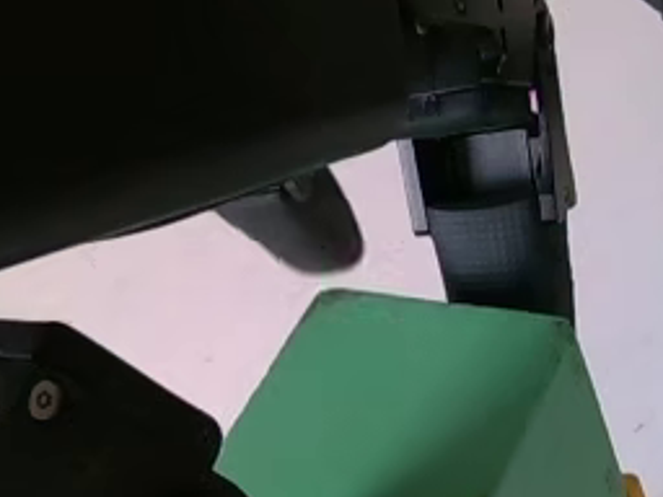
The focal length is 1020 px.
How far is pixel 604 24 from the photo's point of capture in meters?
0.428

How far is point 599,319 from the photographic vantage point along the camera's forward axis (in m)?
0.331

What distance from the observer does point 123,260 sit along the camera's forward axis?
41.3cm

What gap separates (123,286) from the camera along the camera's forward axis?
40.3cm

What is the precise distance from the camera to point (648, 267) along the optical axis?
33.9 cm

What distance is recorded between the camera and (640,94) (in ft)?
1.291

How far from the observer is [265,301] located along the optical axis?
0.371 m
